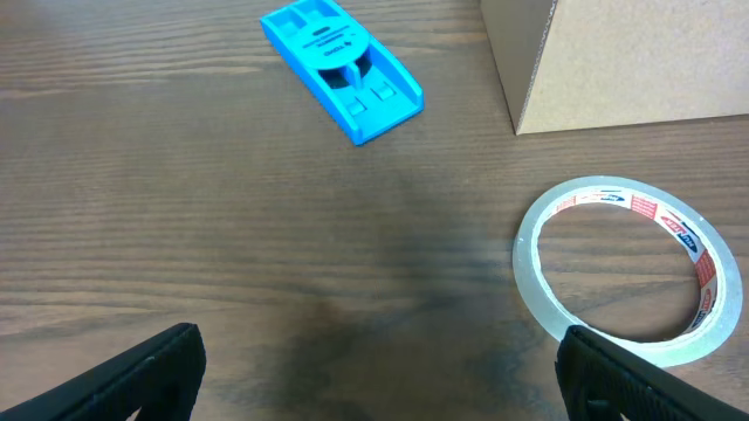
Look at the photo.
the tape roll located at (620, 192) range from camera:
19.3 centimetres.
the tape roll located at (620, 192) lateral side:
Right.
